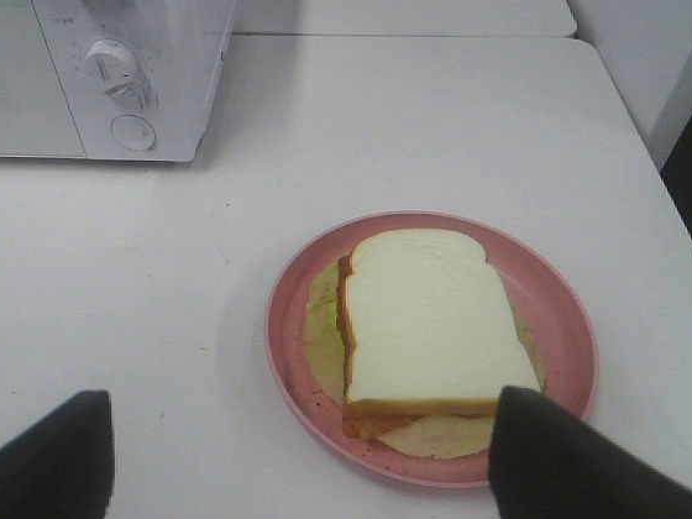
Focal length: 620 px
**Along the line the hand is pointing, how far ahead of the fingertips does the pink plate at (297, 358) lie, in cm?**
26.1 centimetres

